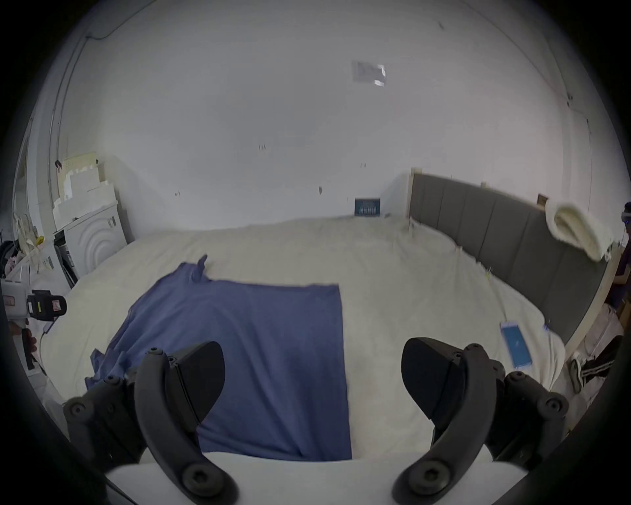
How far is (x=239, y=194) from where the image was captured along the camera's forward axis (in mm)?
1073

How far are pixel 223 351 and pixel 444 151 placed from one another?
1.63 m

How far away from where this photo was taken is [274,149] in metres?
0.98

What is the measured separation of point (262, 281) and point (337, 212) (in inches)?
30.65

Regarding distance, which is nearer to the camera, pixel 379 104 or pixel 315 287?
pixel 315 287

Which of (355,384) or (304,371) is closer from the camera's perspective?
(355,384)

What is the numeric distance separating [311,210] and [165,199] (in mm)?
1061

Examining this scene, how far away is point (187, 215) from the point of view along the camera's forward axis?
108.8 centimetres

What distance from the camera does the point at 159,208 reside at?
40.85 inches

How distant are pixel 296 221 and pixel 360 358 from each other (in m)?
0.88

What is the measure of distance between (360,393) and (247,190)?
3.741 ft

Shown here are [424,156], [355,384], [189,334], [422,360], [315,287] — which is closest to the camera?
[422,360]

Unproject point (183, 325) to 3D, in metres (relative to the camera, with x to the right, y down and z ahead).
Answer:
(-0.340, 0.186, 0.380)

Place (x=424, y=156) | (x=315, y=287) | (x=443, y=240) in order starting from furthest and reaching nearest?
(x=424, y=156) → (x=443, y=240) → (x=315, y=287)

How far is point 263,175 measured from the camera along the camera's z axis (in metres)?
1.04

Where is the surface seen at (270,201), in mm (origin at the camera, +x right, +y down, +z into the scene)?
(-280, -320, 1115)

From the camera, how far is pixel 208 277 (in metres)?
0.58

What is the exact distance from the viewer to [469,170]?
1079 mm

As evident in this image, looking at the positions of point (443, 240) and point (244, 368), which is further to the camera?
point (443, 240)

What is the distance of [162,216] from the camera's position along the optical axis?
106.5 cm

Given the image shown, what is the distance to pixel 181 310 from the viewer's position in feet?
1.38

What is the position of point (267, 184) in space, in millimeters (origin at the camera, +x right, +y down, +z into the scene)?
(-296, -415, 1067)

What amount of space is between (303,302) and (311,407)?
0.869 ft
